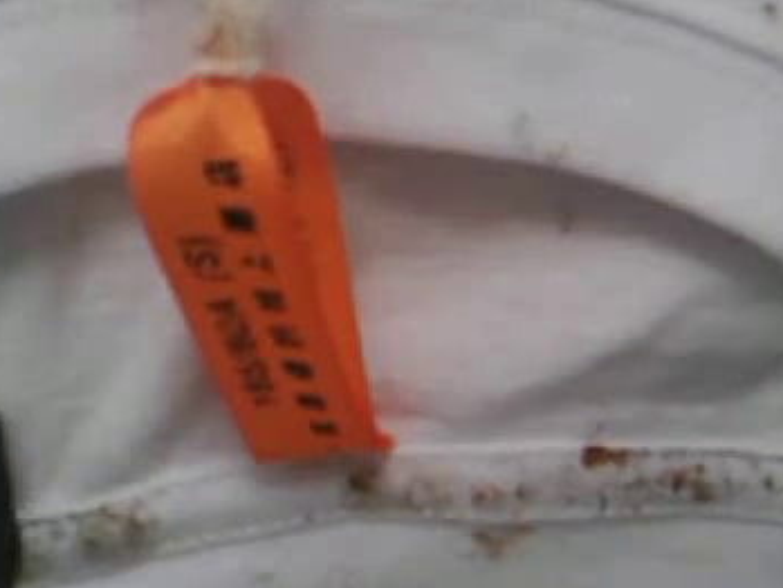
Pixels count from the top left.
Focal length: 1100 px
Q: If I'm the end effector, what's the offset to the collar at (x=615, y=48) from my fingertips? In centimeters, please. Roughly is fine.
A: right 2 cm, up 5 cm, forward 1 cm
